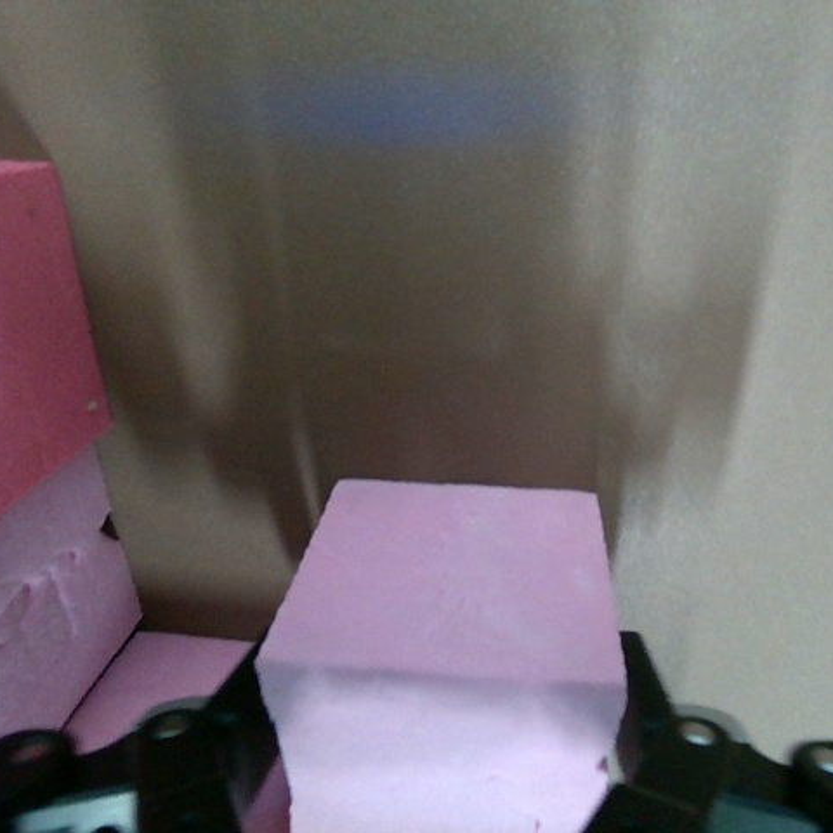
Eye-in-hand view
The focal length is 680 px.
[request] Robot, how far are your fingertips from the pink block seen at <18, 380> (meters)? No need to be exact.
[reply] About 0.11 meters.
